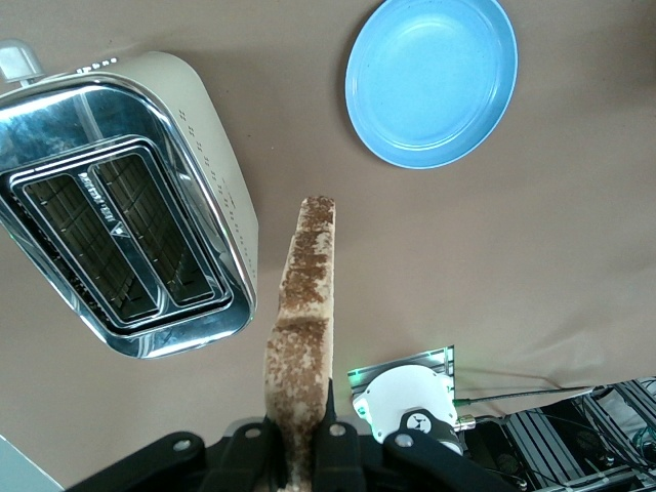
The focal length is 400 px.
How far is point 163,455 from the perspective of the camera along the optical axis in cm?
10.5

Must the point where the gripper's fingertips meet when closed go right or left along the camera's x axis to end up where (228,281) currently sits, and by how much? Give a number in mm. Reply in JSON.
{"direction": "left", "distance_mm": 81}

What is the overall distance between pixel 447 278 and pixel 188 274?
0.410 metres

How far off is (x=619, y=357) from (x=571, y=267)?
0.311 meters

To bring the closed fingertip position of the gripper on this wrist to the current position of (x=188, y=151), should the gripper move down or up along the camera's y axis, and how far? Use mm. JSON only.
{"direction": "up", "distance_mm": 135}

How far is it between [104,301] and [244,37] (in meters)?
0.294

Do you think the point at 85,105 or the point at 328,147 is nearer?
the point at 85,105

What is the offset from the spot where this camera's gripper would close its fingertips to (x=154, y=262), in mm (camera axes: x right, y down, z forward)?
(-138, -52, 168)

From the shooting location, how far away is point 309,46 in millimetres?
423

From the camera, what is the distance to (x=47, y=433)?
2.181ft

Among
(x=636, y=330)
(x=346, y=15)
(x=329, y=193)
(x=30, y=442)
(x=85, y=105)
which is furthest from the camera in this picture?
(x=636, y=330)

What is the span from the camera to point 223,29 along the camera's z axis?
40.2 cm

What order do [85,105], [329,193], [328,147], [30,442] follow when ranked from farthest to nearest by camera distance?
[30,442] > [329,193] > [328,147] > [85,105]

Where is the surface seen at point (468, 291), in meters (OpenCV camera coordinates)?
(0.224, 0.067, 0.644)

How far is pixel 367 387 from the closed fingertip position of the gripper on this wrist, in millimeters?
591

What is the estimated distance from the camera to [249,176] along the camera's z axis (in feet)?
1.600

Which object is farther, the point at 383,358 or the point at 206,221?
the point at 383,358

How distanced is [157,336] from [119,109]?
0.667 feet

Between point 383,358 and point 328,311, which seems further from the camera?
point 383,358

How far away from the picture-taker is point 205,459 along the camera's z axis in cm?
11.0

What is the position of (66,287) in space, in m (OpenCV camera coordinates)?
(-0.218, 0.031, 0.324)

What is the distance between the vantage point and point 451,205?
1.819ft

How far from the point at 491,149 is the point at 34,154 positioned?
1.598 ft

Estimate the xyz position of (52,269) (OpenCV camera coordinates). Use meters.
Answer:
(-0.222, 0.015, 0.314)

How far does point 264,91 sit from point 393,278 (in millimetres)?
322

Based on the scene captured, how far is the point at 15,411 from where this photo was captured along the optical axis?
0.629 meters

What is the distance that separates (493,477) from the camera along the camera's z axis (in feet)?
0.311
